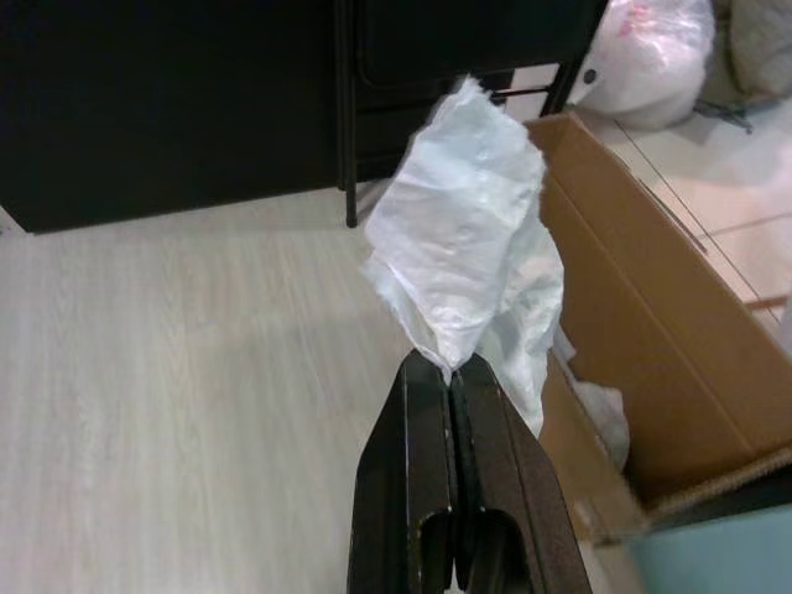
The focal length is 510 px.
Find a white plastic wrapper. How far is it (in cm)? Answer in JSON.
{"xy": [465, 266], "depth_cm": 10.0}
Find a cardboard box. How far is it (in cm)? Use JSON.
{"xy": [658, 331], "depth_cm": 56.9}
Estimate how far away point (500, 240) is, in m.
0.100
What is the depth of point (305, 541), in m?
0.719
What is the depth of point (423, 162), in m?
0.102
